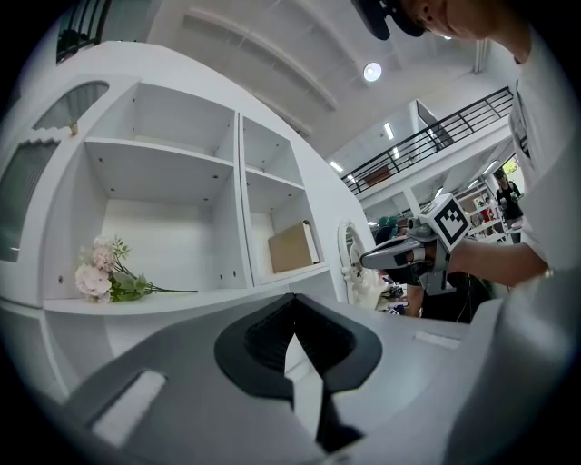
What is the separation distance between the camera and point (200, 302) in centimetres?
19.3

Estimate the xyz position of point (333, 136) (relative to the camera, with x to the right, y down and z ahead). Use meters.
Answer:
(1.419, -3.208, 3.984)

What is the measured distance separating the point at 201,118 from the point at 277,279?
641mm

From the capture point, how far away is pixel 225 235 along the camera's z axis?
34.7 cm

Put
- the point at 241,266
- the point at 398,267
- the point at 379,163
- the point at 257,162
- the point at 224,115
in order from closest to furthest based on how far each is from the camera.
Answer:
the point at 398,267 < the point at 241,266 < the point at 224,115 < the point at 257,162 < the point at 379,163

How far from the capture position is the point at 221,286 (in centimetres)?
38.6

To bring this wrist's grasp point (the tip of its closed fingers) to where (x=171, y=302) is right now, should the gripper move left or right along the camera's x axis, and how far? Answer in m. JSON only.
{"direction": "left", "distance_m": 0.203}

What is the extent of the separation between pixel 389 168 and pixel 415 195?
3.721ft

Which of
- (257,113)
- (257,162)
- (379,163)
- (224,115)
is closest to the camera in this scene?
(224,115)

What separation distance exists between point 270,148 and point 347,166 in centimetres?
492.0

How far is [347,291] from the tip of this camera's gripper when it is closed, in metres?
1.01

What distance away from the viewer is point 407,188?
2919mm

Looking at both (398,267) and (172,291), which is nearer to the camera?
(398,267)

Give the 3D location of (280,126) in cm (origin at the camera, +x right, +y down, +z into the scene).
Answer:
(-11.5, -105.0, 117.3)

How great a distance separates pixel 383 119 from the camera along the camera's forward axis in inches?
131.52

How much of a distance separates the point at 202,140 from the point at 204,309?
0.67 meters

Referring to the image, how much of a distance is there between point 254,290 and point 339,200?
145.8 cm

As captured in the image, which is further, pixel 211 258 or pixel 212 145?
pixel 212 145

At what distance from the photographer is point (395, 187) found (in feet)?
10.30

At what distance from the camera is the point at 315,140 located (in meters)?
4.14

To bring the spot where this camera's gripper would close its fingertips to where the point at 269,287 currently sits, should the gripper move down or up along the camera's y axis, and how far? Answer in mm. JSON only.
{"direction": "down", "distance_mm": 69}

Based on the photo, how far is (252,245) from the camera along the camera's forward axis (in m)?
0.30

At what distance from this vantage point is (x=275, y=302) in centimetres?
9.0

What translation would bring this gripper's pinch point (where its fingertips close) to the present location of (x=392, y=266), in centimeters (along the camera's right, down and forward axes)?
(16.8, 0.8, 9.3)

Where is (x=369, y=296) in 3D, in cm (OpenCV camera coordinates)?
(70.5, 58.7, 106.8)

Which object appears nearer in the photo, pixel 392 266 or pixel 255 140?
pixel 392 266

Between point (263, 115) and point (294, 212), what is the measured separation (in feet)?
3.69
